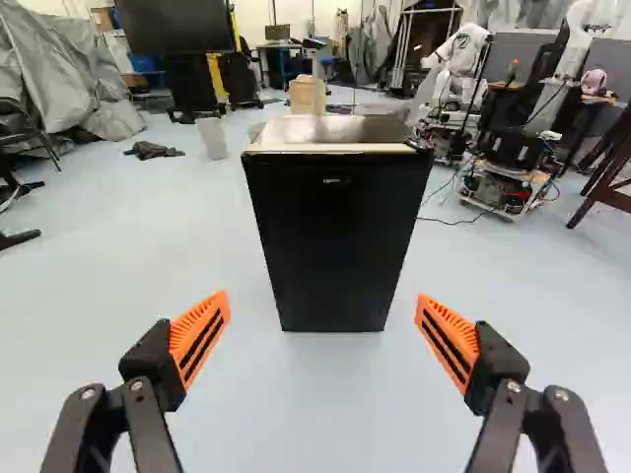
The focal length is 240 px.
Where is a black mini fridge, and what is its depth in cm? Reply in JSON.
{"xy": [336, 182], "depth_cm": 59.5}
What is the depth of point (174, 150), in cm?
286.3
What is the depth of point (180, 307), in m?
1.16
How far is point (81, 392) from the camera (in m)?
0.10
